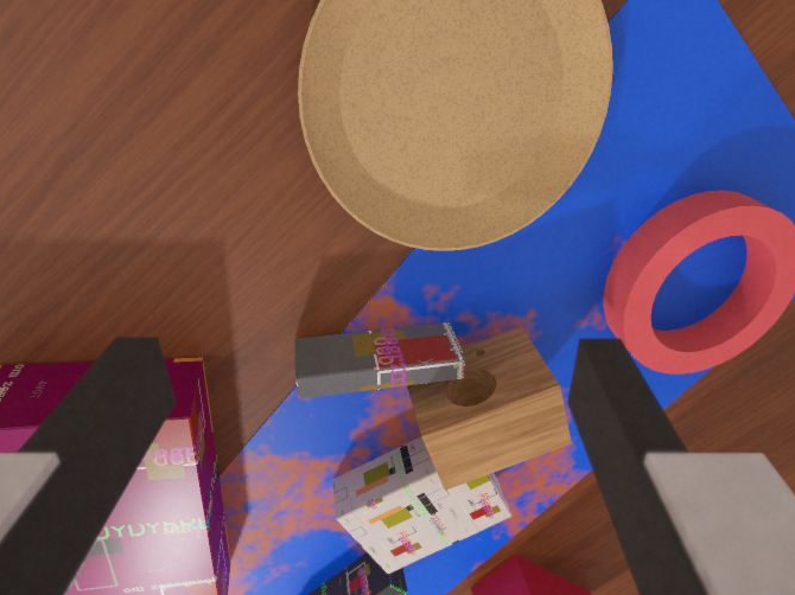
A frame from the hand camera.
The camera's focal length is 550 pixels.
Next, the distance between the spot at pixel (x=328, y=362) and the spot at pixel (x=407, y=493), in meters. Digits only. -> 0.108
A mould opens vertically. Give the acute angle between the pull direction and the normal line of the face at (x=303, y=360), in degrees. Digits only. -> 90
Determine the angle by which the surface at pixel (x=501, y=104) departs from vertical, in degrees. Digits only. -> 90
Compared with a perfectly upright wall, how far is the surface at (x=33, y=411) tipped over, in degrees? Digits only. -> 0
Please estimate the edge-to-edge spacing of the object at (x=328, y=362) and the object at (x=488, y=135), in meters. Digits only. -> 0.052
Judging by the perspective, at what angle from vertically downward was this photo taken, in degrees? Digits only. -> 31
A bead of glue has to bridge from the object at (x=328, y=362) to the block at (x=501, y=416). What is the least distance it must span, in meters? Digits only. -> 0.008
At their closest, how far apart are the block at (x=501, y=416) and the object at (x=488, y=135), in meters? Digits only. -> 0.068
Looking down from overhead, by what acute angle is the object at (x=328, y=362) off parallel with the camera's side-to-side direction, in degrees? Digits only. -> 1
